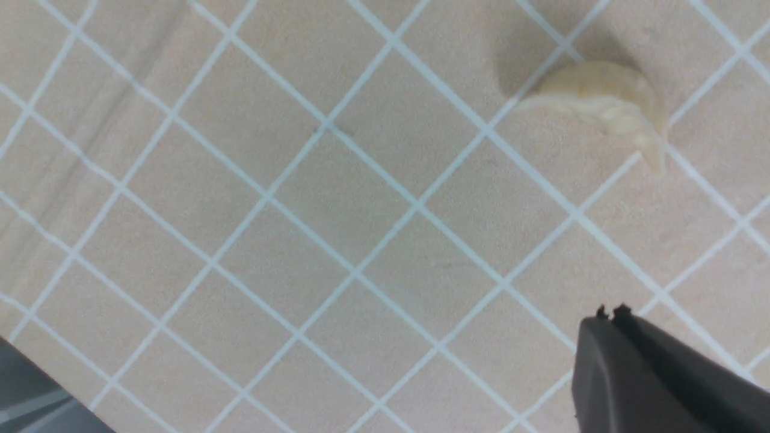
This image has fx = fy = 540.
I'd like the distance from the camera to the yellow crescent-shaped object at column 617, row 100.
7.0in
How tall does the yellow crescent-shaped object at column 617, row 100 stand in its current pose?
1.2in
